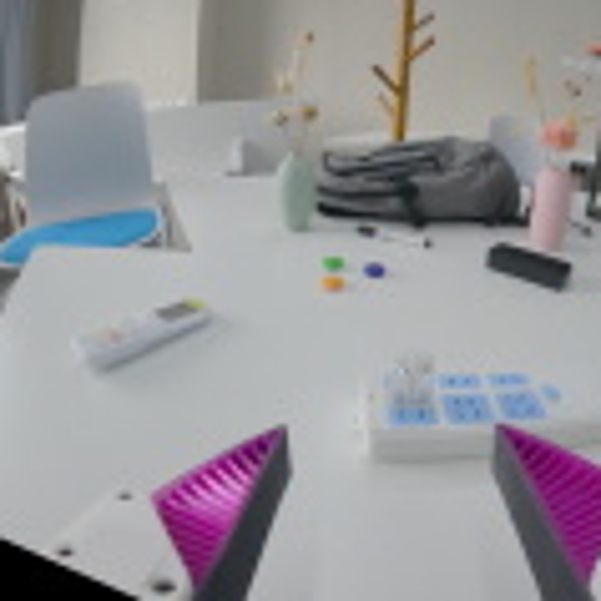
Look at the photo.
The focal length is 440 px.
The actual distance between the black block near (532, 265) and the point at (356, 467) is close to 0.443 meters.
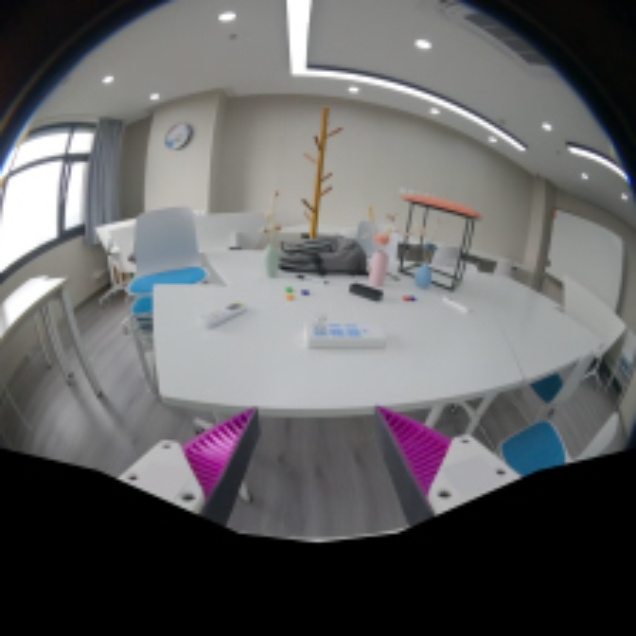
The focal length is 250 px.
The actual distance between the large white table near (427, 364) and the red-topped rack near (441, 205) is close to 0.899 meters.
